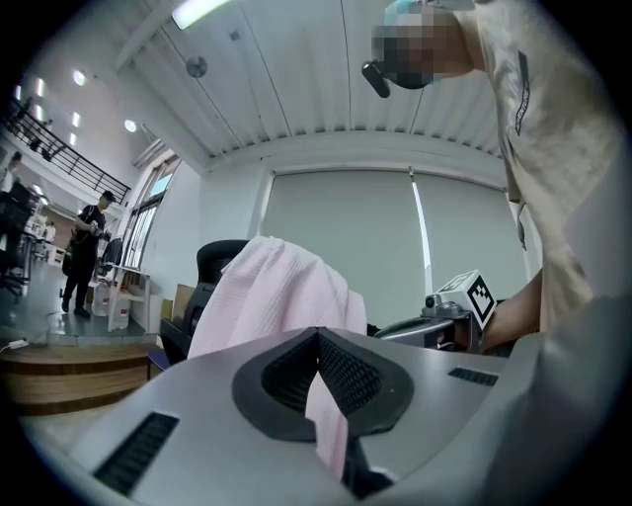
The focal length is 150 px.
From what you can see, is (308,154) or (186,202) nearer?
(308,154)

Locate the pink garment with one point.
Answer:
(327,424)

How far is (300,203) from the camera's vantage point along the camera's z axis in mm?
1634

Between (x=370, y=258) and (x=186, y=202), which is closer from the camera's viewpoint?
(x=370, y=258)

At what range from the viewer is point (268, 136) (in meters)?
1.592

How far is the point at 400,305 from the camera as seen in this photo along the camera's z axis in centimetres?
120.6

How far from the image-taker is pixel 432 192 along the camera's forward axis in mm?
1439

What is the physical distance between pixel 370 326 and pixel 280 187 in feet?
5.916

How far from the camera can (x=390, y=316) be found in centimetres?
119.6

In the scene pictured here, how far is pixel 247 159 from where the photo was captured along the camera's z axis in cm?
172.5

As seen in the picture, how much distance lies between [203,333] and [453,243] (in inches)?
77.00

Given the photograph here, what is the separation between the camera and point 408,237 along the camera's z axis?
1350 mm

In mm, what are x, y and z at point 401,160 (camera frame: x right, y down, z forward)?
(1028, -1129, 1491)

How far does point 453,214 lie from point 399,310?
127.5 cm

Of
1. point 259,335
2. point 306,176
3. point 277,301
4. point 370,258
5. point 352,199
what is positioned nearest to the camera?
point 259,335

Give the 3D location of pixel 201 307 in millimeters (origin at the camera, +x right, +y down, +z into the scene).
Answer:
(-166, 79, 178)

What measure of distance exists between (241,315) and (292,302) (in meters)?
0.063

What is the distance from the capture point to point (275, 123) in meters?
1.394
